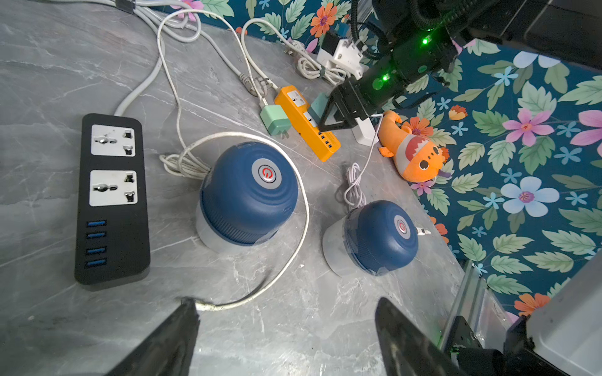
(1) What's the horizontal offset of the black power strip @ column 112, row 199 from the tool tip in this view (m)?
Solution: left: 0.161 meters
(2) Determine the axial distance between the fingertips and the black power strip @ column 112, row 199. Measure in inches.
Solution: about 4.1 inches
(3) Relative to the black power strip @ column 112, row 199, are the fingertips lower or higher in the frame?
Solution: lower
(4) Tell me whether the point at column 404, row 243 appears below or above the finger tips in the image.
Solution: above
